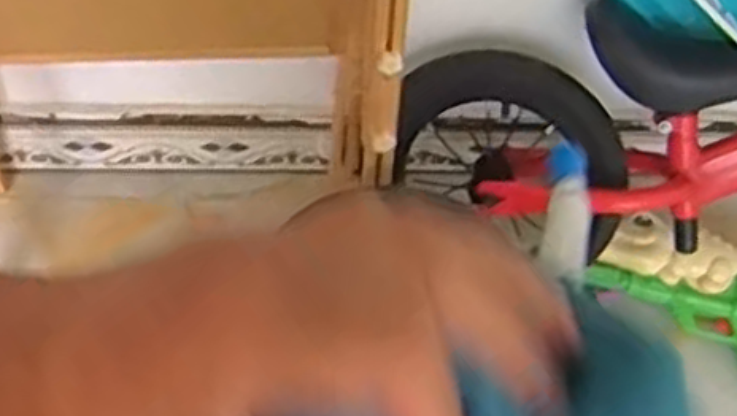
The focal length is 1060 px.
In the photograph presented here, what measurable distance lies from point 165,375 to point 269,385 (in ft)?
0.078

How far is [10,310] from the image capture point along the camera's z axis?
269mm

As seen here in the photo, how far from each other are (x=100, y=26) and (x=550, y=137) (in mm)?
482

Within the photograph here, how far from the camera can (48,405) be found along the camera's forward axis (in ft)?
0.819

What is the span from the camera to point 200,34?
103.8 centimetres

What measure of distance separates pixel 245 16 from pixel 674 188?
18.42 inches

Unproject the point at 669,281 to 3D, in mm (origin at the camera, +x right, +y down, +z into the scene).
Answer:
(336, 82, 1184)

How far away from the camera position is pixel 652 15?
1.084 metres

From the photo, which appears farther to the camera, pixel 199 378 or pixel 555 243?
pixel 555 243

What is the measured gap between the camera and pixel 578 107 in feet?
3.714

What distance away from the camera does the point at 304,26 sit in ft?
3.365

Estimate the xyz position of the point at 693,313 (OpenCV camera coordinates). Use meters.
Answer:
(0.361, 0.117, 1.180)

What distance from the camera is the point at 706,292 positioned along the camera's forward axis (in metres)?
1.182

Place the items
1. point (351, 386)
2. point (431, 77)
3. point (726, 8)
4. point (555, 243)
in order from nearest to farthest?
point (351, 386), point (555, 243), point (726, 8), point (431, 77)

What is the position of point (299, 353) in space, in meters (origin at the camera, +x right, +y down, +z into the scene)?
(-0.015, 0.032, 0.238)

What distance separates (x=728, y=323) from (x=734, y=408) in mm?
93

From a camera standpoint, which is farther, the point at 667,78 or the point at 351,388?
the point at 667,78

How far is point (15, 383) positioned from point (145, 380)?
0.035 metres

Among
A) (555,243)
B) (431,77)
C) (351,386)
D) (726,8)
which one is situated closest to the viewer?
(351,386)

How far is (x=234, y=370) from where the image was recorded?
9.53 inches

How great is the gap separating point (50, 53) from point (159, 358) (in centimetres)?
86.0

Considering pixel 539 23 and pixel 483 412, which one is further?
pixel 539 23

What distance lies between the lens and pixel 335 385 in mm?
238
